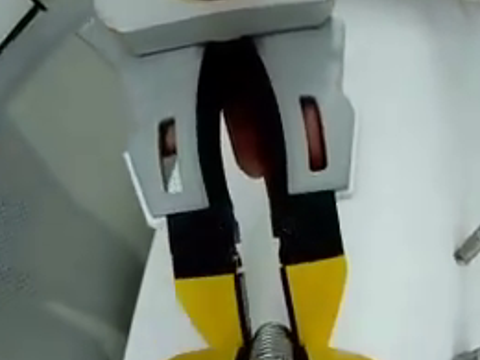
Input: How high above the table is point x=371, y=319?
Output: 0.0 centimetres
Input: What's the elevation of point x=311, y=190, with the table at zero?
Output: 19.0 centimetres
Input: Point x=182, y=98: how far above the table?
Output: 20.7 centimetres
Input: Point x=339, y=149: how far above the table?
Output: 19.5 centimetres
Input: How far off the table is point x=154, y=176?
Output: 19.6 centimetres
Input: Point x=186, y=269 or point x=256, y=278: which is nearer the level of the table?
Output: point x=256, y=278
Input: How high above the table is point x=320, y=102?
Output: 20.3 centimetres
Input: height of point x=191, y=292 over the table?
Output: 17.9 centimetres
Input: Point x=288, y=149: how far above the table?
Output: 19.6 centimetres
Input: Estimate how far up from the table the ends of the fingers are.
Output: 16.3 centimetres
